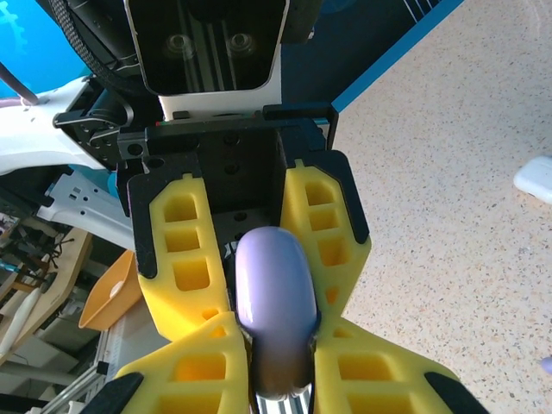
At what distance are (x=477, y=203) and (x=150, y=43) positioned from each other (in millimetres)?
413

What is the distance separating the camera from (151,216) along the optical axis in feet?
0.368

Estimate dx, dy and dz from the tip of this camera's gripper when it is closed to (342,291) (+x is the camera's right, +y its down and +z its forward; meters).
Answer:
(0.020, -0.008, 0.016)

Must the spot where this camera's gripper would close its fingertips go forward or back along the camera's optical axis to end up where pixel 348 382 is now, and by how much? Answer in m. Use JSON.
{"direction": "back", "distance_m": 0.035}

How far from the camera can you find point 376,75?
69.9 centimetres

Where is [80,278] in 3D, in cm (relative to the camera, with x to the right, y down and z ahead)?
(-92.1, 31.7, 156.8)

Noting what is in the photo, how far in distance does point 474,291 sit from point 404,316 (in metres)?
0.081

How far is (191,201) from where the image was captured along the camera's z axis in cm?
11.8

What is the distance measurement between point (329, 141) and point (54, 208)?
1.372 feet

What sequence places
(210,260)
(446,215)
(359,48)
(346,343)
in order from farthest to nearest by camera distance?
(359,48) > (446,215) > (210,260) > (346,343)

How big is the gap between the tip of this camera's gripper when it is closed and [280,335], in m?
0.016

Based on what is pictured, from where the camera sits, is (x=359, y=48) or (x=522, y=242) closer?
(x=522, y=242)

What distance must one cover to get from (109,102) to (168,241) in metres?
0.176

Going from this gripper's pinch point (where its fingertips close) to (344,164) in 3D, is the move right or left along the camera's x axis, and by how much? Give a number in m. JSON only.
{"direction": "right", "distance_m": 0.025}

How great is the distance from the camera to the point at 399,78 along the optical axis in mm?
630

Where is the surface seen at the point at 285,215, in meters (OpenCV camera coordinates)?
(0.003, 0.002, 0.134)

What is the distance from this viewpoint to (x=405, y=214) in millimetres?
463

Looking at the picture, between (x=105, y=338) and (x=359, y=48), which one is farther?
(x=105, y=338)

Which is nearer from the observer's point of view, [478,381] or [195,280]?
[195,280]

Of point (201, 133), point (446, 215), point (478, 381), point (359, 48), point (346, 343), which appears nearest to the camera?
point (346, 343)

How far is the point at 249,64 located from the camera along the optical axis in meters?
0.109

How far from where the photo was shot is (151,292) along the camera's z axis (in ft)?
0.329

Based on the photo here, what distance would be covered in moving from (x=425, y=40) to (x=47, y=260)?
6.694ft

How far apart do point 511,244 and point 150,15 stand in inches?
15.48

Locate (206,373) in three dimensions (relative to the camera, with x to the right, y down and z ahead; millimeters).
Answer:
(-15, 34, 71)

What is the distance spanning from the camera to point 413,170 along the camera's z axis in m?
0.494

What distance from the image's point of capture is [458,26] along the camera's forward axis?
0.594 meters
